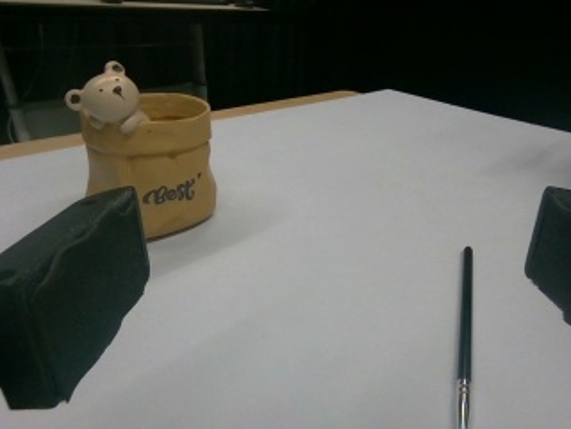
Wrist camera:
### The surface at (86, 97) — depth?
A) 40 centimetres B) 20 centimetres C) 5 centimetres D) 10 centimetres
B

### What's the as-the-crow-flies distance from the surface at (470, 149) to the surface at (380, 215)?
A) 12 centimetres B) 22 centimetres C) 6 centimetres
B

### In the actual world, the surface at (31, 136) is how far from the surface at (38, 156)?
A) 140 centimetres B) 51 centimetres C) 71 centimetres D) 100 centimetres
A

### The surface at (38, 156) vs the surface at (380, 215): is the first one farther from the camera?
A) Yes B) No
A

### Need depth of the surface at (31, 136) from the camera.
A) 153 centimetres B) 278 centimetres C) 504 centimetres
A

### Checking: how far is the surface at (86, 97) from the surface at (347, 145)?
A) 8 centimetres B) 54 centimetres C) 29 centimetres D) 15 centimetres
C

### From the camera's point of view, is the surface at (470, 149) more than 20 centimetres away?
A) No B) Yes
B

